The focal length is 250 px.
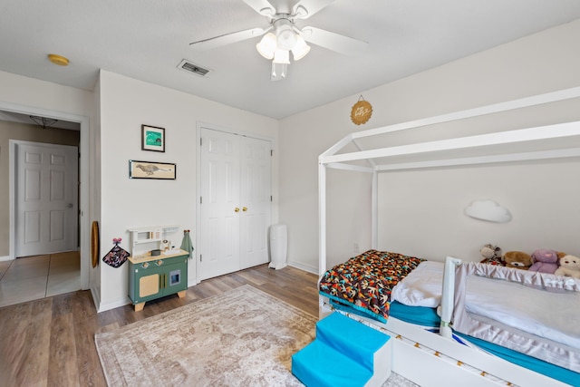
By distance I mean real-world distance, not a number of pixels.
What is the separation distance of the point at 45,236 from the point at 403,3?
6.35 meters

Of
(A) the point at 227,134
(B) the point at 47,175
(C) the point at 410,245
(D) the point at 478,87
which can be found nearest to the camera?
(D) the point at 478,87

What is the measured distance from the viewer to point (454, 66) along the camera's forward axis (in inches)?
93.1

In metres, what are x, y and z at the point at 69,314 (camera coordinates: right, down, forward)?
(-2.12, 1.17, 2.36)

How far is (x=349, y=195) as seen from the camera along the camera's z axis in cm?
322

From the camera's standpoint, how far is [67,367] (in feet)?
5.44

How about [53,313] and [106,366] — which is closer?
[106,366]

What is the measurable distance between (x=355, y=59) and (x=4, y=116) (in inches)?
210

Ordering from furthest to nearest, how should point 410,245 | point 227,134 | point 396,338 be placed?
point 227,134 → point 410,245 → point 396,338

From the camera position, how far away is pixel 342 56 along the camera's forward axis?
7.41ft

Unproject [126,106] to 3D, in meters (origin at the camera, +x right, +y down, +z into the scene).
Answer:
(-1.76, -0.93, 2.64)

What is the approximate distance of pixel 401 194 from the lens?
2748 millimetres

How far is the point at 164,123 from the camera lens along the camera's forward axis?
292cm

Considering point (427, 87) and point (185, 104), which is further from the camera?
point (185, 104)

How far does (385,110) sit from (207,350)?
9.65 feet

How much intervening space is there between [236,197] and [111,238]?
5.13ft

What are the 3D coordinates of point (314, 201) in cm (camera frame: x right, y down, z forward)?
(37, 12, 362)

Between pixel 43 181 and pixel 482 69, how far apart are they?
6712 mm

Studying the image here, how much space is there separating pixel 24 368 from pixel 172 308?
1.03m

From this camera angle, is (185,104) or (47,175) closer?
(185,104)

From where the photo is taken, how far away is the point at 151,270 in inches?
99.7

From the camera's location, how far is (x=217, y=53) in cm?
221

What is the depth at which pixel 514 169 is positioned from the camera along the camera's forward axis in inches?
81.6
